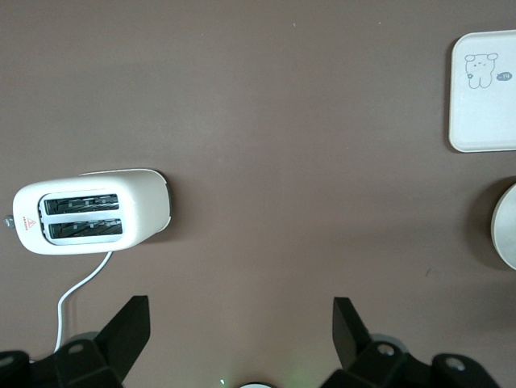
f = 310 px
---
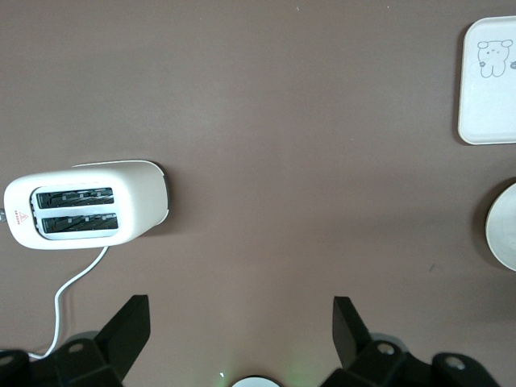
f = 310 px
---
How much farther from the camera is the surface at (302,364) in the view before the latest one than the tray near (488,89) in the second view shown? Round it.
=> 5 inches
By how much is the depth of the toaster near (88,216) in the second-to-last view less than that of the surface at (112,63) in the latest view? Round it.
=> 3 inches
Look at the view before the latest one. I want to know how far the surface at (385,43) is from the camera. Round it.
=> 24 inches
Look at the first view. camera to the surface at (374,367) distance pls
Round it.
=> 4 inches
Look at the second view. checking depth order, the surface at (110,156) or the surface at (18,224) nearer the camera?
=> the surface at (18,224)
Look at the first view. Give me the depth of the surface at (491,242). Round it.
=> 25 inches
